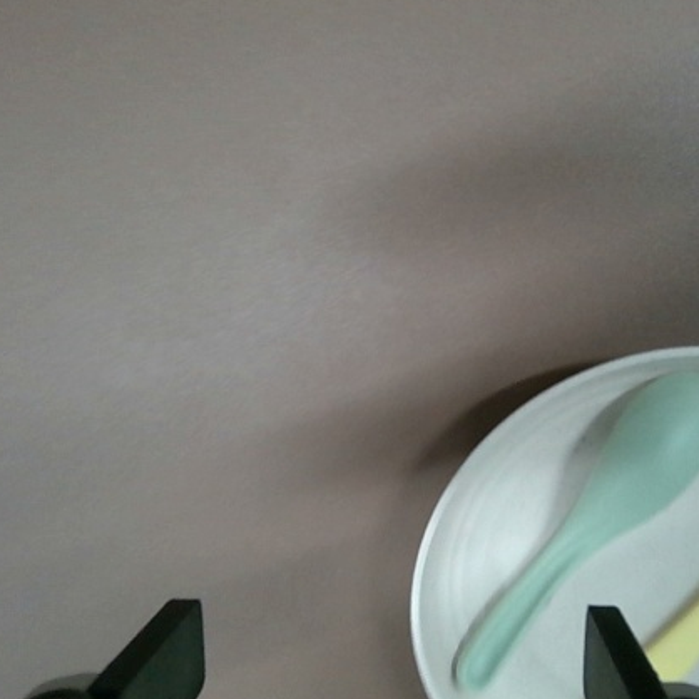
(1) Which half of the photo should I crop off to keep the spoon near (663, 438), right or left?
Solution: Left
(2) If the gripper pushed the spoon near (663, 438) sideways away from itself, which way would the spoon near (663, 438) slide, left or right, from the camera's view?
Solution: Right
